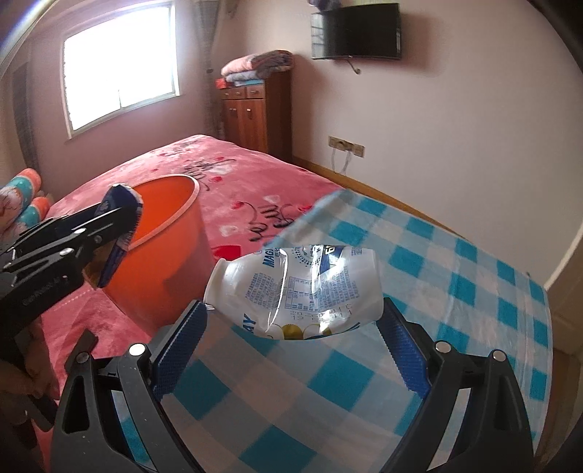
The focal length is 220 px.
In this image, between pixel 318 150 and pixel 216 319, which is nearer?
pixel 216 319

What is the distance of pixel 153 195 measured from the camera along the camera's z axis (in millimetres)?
328

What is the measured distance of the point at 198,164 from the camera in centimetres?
97.5

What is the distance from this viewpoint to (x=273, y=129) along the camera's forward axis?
1876mm

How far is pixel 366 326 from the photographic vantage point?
0.257 m

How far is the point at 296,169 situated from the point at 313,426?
0.826 m

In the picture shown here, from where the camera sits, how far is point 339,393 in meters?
0.196

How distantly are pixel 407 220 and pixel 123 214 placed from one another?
1.522ft

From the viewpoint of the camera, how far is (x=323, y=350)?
0.774 ft

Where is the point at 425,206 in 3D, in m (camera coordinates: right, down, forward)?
(0.911, -0.242, 1.349)

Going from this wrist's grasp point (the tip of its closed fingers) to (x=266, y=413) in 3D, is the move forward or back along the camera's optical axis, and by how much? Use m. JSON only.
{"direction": "forward", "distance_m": 0.050}

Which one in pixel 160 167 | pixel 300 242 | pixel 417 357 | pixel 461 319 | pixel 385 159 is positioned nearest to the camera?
pixel 417 357

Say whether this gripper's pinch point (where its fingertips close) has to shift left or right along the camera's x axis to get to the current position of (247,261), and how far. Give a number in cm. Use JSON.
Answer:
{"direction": "left", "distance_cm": 2.7}

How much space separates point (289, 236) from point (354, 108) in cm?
148.1

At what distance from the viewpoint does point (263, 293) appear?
10.9 centimetres

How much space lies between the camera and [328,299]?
0.102m

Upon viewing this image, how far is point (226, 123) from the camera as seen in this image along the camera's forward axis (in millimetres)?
2288

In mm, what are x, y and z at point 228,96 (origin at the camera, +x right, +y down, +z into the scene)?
(-711, -1571, 2001)

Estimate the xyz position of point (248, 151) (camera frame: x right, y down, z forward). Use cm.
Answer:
(-22.7, -44.8, 104.7)

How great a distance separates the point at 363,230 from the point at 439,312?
200 millimetres

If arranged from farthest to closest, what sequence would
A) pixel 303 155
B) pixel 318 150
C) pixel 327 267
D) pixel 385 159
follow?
pixel 303 155, pixel 318 150, pixel 385 159, pixel 327 267

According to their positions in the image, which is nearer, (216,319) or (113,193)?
(113,193)

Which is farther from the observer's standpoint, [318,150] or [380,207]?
[318,150]

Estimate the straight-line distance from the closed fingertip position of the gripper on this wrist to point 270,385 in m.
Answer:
0.142

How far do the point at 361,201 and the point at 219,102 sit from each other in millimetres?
2581

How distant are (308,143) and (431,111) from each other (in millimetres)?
1178

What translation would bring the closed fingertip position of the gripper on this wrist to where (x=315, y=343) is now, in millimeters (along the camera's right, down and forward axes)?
(24, 83, 114)
